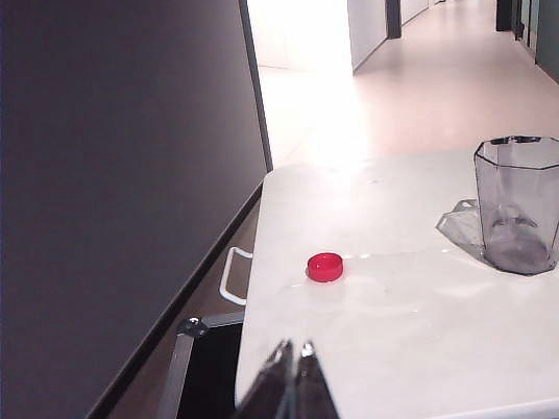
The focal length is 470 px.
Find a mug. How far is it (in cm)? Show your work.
Pixel: (523, 204)
Edges: (512, 271), (528, 136)
Apparent size = √((528 − 512)² + (271 − 136)²) = 136 px
Physical size ≈ 12.1 cm
Depth = focal length × physical size / apparent size = 470 × 12.1 / 136 = 41.8 cm
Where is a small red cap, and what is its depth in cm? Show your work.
Pixel: (326, 268)
Edges: (307, 267), (343, 267)
Apparent size = 343 − 307 = 36 px
Physical size ≈ 3.4 cm
Depth = focal length × physical size / apparent size = 470 × 3.4 / 36 = 44.4 cm
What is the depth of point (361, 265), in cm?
45.9
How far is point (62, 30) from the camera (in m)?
1.06
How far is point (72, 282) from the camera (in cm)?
107.8
